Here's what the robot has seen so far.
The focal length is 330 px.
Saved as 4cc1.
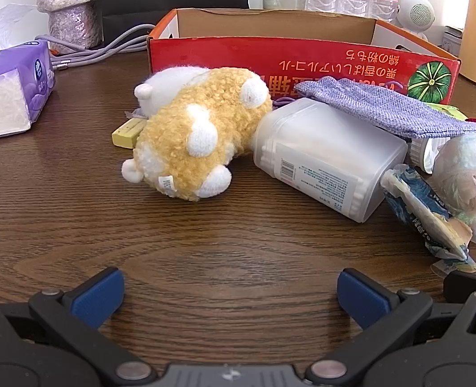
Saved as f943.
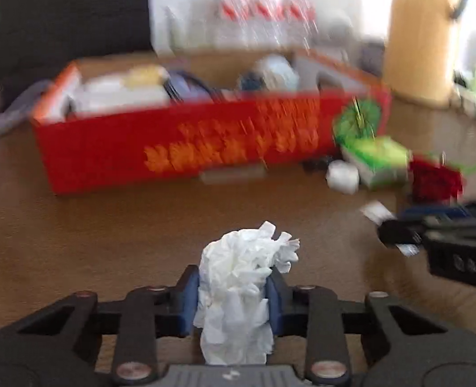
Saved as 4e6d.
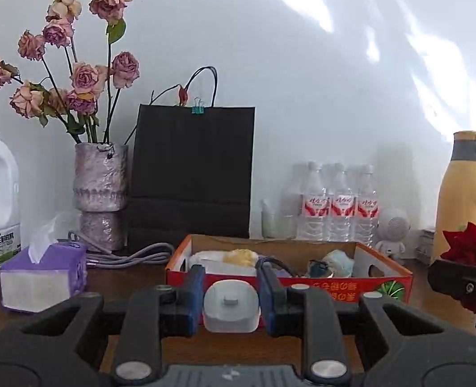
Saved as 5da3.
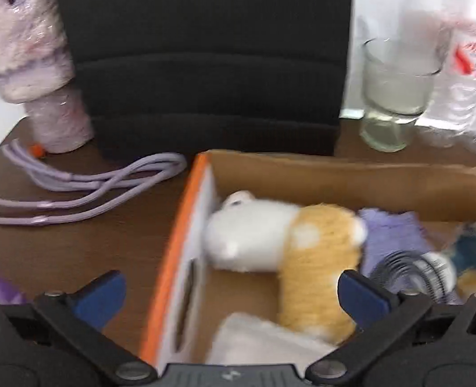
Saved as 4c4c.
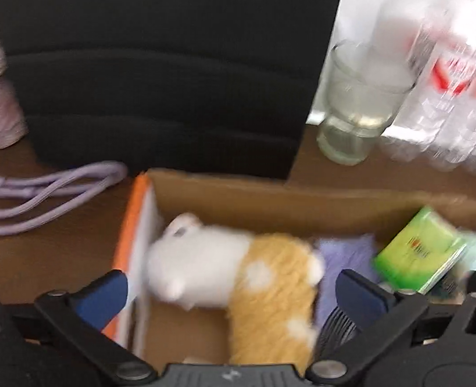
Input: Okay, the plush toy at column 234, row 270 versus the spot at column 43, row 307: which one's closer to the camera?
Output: the spot at column 43, row 307
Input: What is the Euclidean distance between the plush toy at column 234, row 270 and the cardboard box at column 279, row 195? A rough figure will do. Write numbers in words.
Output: sixty-one millimetres
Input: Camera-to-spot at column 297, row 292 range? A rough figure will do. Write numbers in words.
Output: one hundred ninety-four millimetres
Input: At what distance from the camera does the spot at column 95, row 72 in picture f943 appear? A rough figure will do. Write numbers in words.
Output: three hundred ninety-nine millimetres
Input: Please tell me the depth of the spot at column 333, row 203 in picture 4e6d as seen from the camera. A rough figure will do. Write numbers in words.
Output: seven hundred nineteen millimetres
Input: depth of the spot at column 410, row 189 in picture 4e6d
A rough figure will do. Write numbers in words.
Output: seven hundred sixty-four millimetres
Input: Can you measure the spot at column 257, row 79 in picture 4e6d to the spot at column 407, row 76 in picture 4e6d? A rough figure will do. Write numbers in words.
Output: three hundred ninety-three millimetres
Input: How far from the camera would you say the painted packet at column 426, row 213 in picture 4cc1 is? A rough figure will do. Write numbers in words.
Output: one hundred forty-nine millimetres
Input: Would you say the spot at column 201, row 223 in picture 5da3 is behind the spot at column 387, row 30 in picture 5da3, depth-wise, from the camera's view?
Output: no
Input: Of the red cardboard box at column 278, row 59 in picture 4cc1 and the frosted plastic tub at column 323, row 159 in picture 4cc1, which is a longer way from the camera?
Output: the red cardboard box
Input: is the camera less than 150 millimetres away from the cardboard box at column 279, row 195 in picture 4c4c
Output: no
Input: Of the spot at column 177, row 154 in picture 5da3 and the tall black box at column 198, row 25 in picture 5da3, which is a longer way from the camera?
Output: the spot at column 177, row 154 in picture 5da3
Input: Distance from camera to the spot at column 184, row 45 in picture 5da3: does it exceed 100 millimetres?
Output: yes
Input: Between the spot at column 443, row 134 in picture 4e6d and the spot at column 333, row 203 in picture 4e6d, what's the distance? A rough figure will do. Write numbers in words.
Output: three hundred seventy-seven millimetres
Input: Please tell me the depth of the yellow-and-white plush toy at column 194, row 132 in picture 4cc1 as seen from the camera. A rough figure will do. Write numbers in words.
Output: one hundred seventy-six millimetres
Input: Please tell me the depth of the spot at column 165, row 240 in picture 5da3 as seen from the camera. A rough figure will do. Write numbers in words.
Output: two hundred eighty-nine millimetres
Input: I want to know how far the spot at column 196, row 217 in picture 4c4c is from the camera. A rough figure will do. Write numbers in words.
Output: two hundred fifty millimetres
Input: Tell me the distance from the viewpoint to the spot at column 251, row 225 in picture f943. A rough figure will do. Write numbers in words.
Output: two hundred thirty-four millimetres
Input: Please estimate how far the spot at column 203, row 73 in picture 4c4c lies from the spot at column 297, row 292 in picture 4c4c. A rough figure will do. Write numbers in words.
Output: one hundred fifty-eight millimetres
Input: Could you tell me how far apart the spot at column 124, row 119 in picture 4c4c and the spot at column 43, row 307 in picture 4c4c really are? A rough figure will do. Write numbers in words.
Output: two hundred six millimetres
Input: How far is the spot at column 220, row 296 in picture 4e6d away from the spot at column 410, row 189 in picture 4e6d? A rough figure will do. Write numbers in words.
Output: seven hundred seventy-five millimetres
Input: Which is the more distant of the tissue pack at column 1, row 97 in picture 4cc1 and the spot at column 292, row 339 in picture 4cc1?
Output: the tissue pack at column 1, row 97 in picture 4cc1
